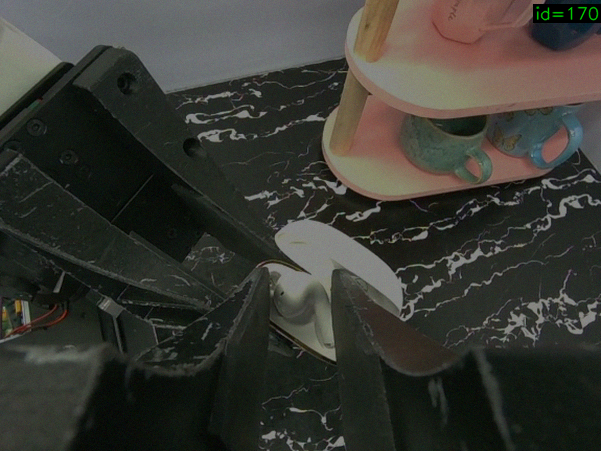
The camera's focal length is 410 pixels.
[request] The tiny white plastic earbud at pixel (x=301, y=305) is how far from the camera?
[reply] About 15 cm.
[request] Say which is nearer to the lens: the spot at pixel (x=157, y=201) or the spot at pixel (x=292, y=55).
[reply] The spot at pixel (x=157, y=201), by the look of it.
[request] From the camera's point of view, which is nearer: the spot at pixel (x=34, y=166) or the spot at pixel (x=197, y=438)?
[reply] The nearer one is the spot at pixel (x=197, y=438).
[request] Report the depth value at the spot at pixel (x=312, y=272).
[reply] The camera is 15 cm from the spot at pixel (x=312, y=272).
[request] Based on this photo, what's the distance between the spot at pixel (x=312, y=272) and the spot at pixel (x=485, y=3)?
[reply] It comes to 38 cm.
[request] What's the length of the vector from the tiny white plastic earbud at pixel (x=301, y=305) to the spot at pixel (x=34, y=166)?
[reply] I'd say 10 cm.
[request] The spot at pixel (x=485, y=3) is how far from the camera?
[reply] Looks like 40 cm.
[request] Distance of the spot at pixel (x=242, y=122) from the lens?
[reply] The depth is 62 cm.
